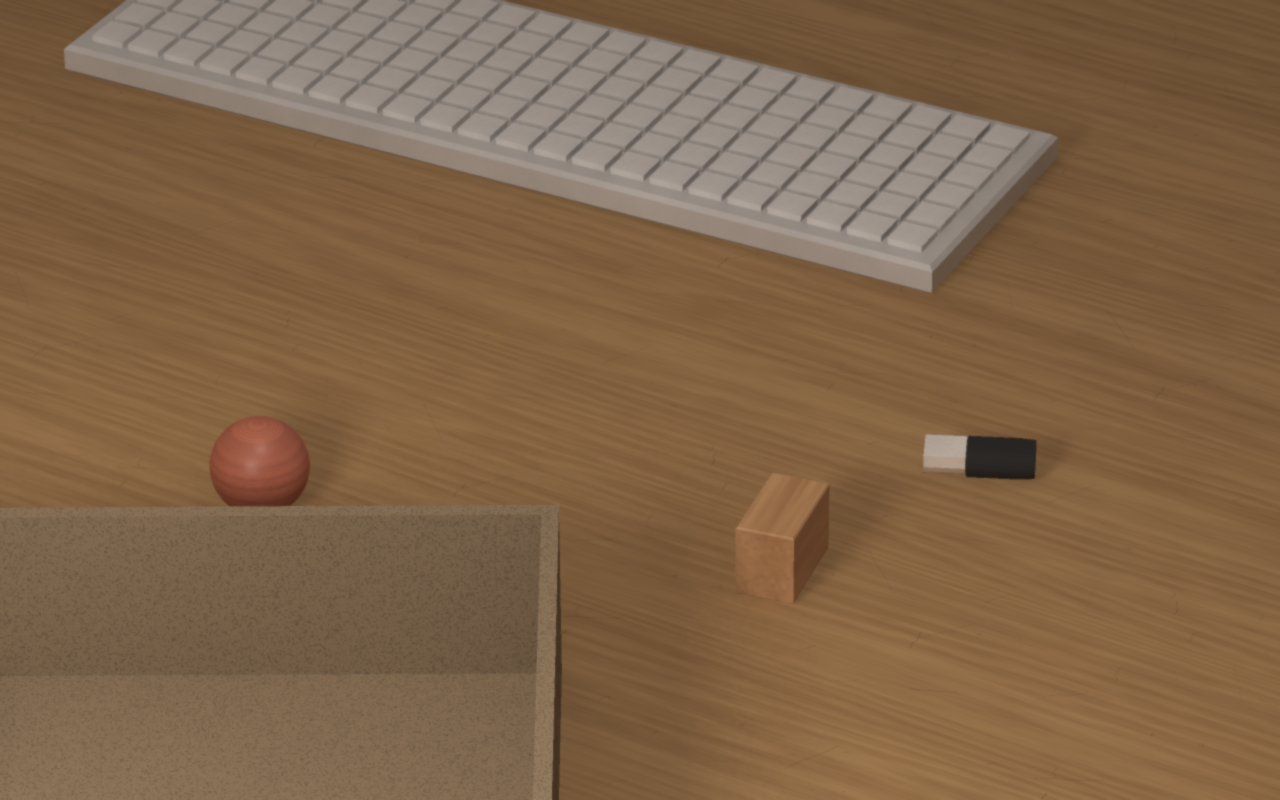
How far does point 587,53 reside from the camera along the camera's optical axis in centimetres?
246.9

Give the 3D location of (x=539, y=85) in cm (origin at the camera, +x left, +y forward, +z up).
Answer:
(4.5, 243.8, 14.0)

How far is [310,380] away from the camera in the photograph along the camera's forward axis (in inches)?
89.03

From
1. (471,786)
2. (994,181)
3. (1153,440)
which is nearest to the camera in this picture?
(471,786)

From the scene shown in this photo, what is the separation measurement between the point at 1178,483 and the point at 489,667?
0.304 metres

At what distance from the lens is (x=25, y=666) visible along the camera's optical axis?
2.075 m

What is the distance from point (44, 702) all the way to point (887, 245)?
1.499 ft

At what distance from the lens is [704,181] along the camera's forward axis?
236.5cm

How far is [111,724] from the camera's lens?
2.050 m

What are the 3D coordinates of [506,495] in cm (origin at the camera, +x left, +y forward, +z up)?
(5.3, 218.7, -3.8)

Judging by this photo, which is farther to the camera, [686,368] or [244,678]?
[686,368]

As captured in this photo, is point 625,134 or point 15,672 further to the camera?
point 625,134

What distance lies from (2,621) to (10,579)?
0.064ft

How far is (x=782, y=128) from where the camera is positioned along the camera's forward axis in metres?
2.404

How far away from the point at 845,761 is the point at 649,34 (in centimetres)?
57.4

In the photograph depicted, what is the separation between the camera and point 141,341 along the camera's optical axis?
7.508 feet

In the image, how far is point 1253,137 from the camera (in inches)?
95.61
